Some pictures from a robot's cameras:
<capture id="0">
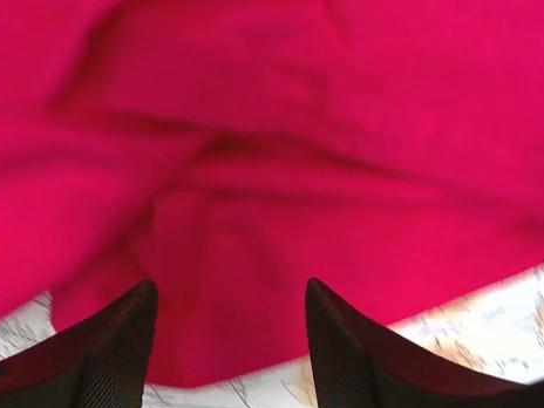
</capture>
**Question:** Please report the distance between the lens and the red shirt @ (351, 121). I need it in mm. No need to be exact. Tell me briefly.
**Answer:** The red shirt @ (351, 121) sits about 173 millimetres away.

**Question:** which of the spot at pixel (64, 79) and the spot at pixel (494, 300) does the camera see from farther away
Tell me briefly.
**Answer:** The spot at pixel (494, 300), it's more distant.

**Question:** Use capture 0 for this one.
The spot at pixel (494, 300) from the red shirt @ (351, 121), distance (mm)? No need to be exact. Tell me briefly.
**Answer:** Approximately 98 millimetres.

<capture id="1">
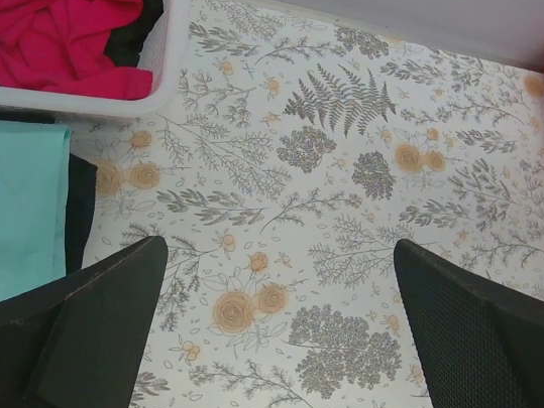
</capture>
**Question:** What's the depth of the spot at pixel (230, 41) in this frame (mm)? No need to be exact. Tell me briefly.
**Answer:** Maybe 464 millimetres.

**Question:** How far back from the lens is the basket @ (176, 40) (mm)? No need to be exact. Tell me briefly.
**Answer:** Close to 327 millimetres.

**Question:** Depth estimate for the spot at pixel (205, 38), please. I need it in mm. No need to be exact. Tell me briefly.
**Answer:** I'd estimate 455 millimetres.

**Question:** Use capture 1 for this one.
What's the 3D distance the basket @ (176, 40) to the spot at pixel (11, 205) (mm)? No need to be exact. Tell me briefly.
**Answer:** Estimated: 185 millimetres.

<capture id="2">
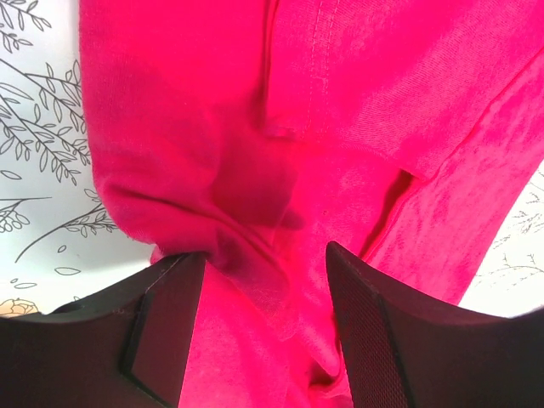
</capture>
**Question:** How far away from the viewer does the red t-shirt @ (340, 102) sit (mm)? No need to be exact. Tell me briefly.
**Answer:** About 135 millimetres.

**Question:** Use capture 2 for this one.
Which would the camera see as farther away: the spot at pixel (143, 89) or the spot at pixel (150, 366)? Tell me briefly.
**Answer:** My answer is the spot at pixel (143, 89).

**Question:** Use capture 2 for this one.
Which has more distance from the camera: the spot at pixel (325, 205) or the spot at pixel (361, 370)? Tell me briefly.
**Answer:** The spot at pixel (325, 205) is further away.

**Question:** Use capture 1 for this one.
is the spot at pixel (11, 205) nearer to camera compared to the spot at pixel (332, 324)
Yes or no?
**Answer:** Yes

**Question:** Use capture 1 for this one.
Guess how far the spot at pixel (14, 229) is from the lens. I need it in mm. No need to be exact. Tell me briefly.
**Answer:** The spot at pixel (14, 229) sits about 304 millimetres away.

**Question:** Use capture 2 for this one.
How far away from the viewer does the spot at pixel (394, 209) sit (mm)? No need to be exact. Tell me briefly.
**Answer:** Its depth is about 179 millimetres.

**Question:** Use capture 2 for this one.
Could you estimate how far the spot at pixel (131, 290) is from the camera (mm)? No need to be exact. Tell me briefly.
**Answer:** Roughly 87 millimetres from the viewpoint.

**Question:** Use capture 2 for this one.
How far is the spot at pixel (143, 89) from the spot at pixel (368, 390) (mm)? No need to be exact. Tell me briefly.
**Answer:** I'd say 112 millimetres.

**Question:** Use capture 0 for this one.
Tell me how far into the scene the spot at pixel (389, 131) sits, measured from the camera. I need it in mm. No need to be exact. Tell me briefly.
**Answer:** About 173 millimetres.

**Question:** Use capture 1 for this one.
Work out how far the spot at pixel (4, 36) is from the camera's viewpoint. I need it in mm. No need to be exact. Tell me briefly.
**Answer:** 346 millimetres.

